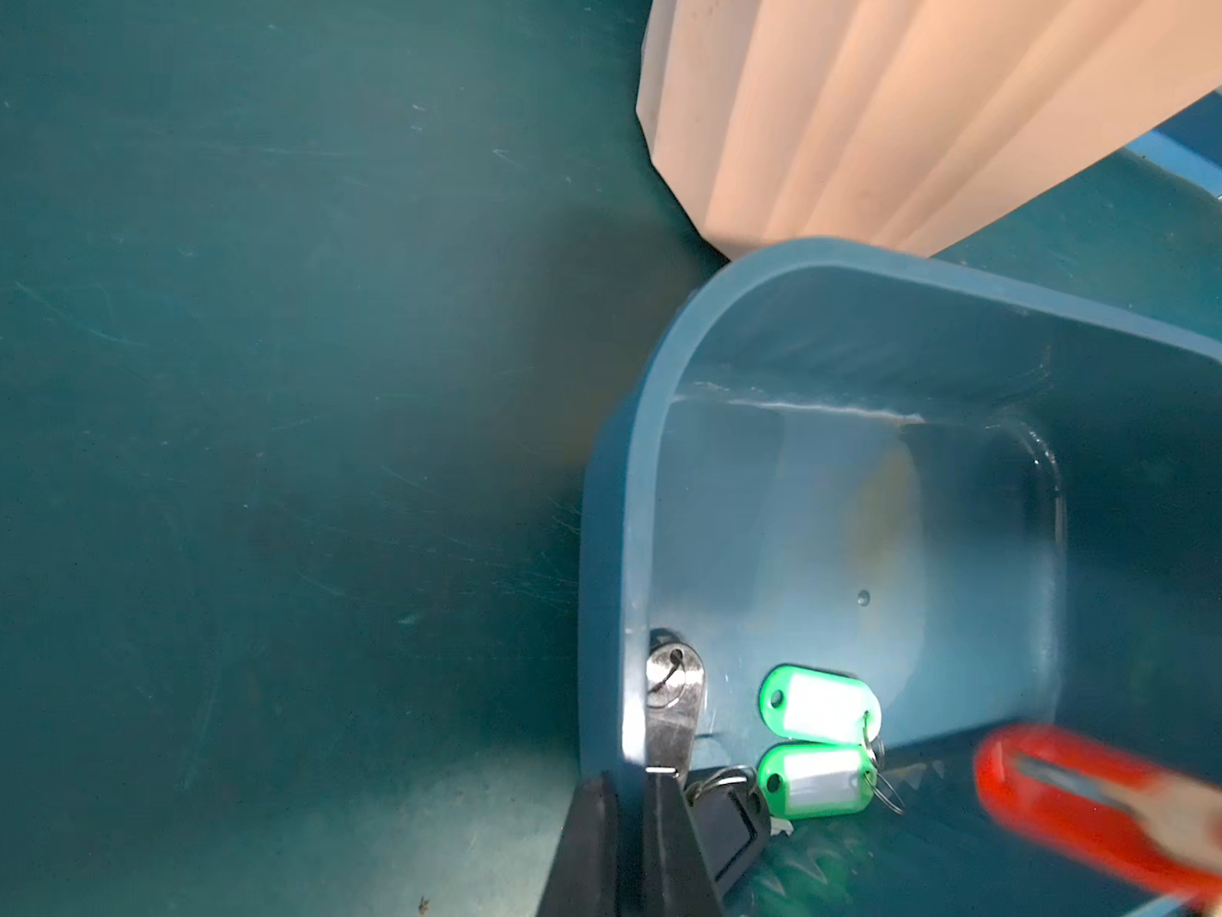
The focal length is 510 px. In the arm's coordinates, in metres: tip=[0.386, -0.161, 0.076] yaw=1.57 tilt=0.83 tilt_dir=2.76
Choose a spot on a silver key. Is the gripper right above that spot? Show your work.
Silver key: pixel (670, 700)
Where the gripper would land: (552, 726)
Gap right in the picture ~ 0.033 m
Gap up in the picture ~ 0.006 m
Picture right, in the arm's axes = (cos(yaw), sin(yaw)) = (cos(1.57), sin(1.57)) = (0.001, 1.000)
Picture up, in the arm's axes = (-sin(yaw), cos(yaw)) = (-1.000, 0.001)
Move = gap right * picture right + gap up * picture up = 0.033 * (0.001, 1.000) + 0.006 * (-1.000, 0.001) = (-0.006, 0.033) m
Target = tip + move = (0.386, -0.161) + (-0.006, 0.033) = (0.380, -0.128) m
Length of the move = sqrt((-0.006)**2 + 0.033**2) = 0.034 m
Lined up (within 0.02 m)? 0.034 >= 0.02, so no
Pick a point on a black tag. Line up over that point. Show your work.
Black tag: pixel (729, 818)
Where the gripper would land: (552, 726)
Gap right in the picture ~ 0.056 m
Gap up in the picture ~ -0.027 m
Picture right, in the arm's axes = (cos(yaw), sin(yaw)) = (cos(1.57), sin(1.57)) = (0.001, 1.000)
Picture up, in the arm's axes = (-sin(yaw), cos(yaw)) = (-1.000, 0.001)
Move = gap right * picture right + gap up * picture up = 0.056 * (0.001, 1.000) + (-0.027) * (-1.000, 0.001) = (0.027, 0.056) m
Target = tip + move = (0.386, -0.161) + (0.027, 0.056) = (0.413, -0.105) m
Length of the move = sqrt(0.027**2 + 0.056**2) = 0.062 m
Lined up before moving (within 0.02 m)? 0.062 >= 0.02, so no
